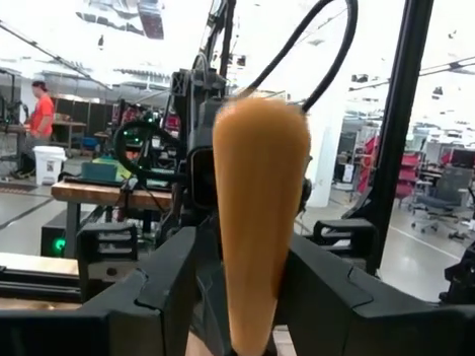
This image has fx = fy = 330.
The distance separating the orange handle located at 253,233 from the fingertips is 32 mm.
